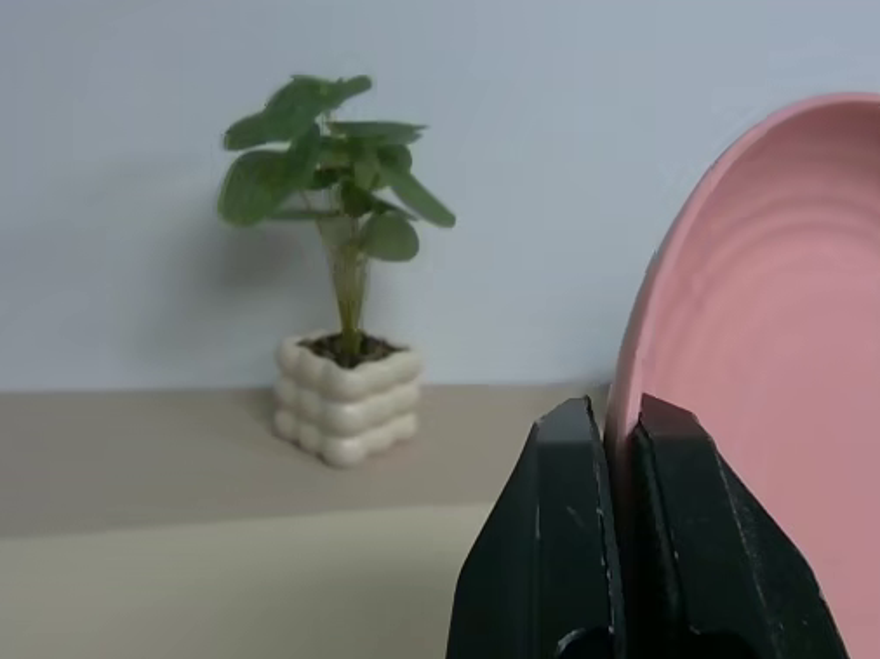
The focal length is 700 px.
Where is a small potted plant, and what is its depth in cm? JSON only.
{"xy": [310, 166], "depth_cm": 43.2}
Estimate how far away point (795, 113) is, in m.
0.135
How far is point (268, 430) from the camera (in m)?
0.546
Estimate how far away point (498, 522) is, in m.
0.070
